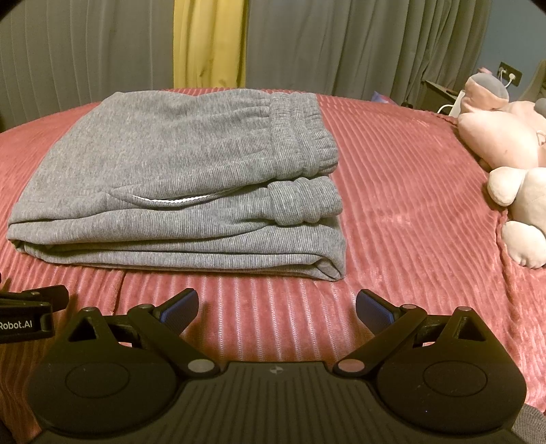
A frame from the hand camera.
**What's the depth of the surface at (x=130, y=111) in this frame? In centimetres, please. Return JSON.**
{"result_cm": 24.7}

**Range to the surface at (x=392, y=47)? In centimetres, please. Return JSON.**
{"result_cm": 92.8}

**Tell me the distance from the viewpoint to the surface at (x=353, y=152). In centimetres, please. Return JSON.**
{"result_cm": 32.5}

